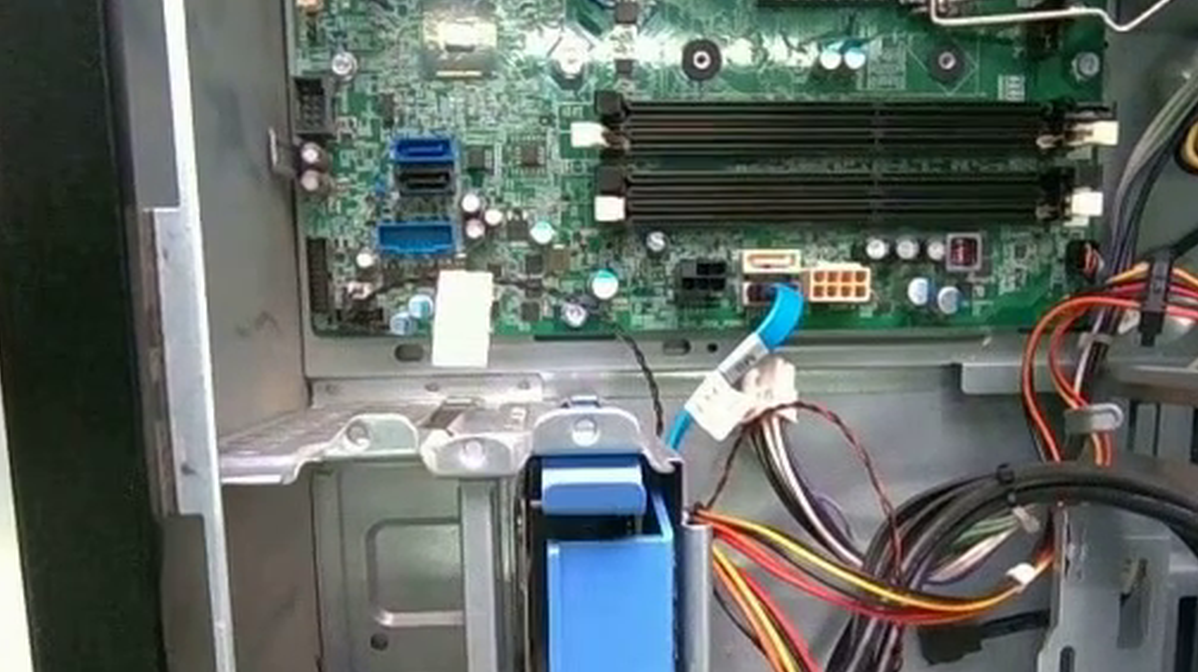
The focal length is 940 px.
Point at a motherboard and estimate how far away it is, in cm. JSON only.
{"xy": [650, 103], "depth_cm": 27.4}
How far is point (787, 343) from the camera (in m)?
0.302
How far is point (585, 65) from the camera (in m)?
0.277
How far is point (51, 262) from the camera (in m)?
0.128
